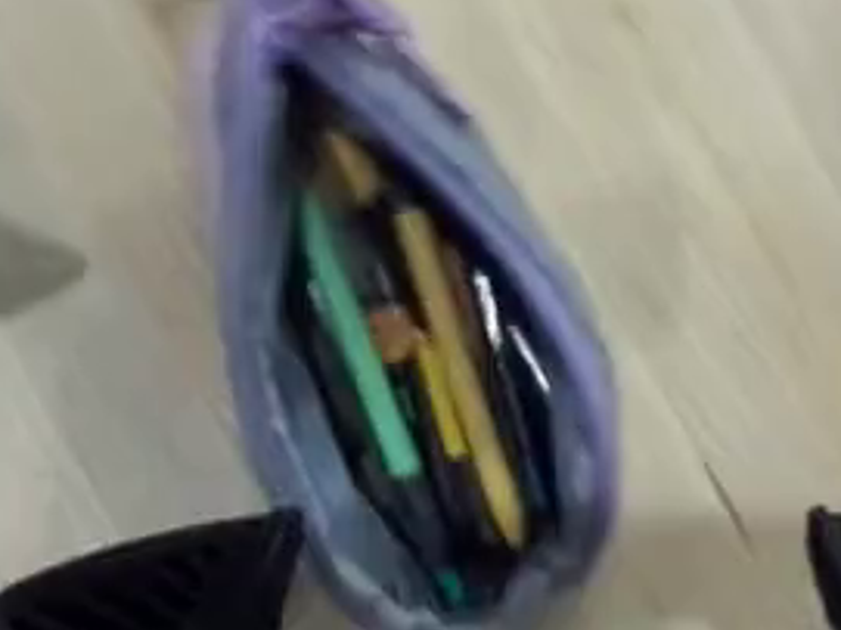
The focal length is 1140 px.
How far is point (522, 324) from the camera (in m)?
0.334
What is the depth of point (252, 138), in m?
0.290
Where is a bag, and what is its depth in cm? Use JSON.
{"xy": [314, 35], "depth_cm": 29.5}
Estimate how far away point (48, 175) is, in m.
0.380
